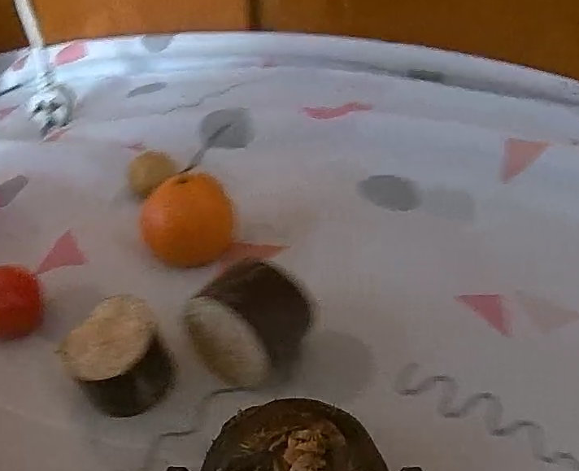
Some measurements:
Is distance camera to point x=285, y=283 smaller than 0.08m?
(A) Yes (B) No
B
Am I right that point x=191, y=102 is closer to the camera than point x=67, y=324, or not?
(A) No (B) Yes
A
Point x=2, y=307 closer than 0.3m to the lens?
(A) Yes (B) No
A
Can you estimate how far point x=2, y=307 is from point x=191, y=102?
(A) 0.14m (B) 0.22m (C) 0.08m
B
Camera distance of point x=464, y=8?
(A) 0.35m (B) 0.55m
A
